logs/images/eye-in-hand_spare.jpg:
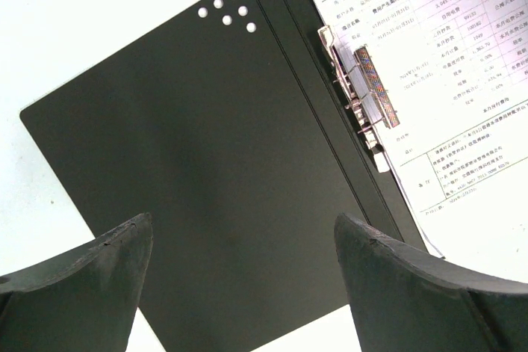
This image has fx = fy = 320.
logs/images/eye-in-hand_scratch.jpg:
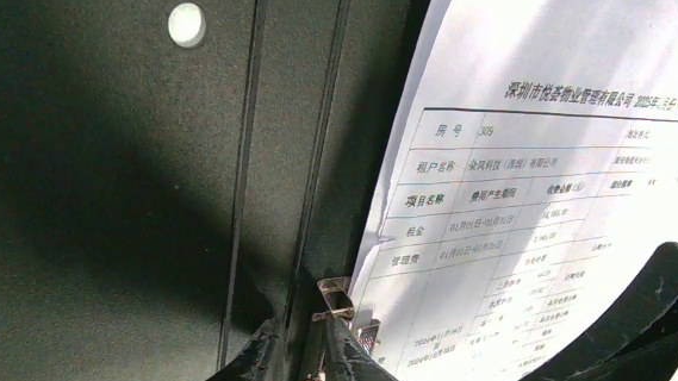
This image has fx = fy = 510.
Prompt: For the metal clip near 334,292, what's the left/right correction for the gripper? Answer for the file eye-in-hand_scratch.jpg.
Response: I'd say 10 millimetres right.

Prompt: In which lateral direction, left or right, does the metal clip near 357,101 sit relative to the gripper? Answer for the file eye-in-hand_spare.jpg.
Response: Pretty sure it's right.

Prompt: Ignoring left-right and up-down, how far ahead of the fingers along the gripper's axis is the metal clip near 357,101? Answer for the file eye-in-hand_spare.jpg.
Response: Roughly 146 millimetres.

